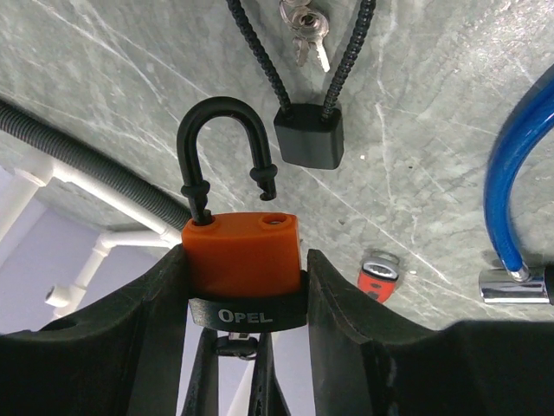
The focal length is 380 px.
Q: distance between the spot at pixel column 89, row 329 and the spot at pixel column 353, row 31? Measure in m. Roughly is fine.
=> About 0.13 m apart.
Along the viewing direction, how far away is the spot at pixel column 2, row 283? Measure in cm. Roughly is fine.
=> Looks like 79 cm.
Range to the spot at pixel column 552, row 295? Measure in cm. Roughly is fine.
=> Close to 24 cm.
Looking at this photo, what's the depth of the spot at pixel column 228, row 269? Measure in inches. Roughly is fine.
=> That's 5 in.
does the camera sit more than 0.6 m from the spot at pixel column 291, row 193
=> nope
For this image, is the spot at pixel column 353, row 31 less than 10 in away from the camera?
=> yep
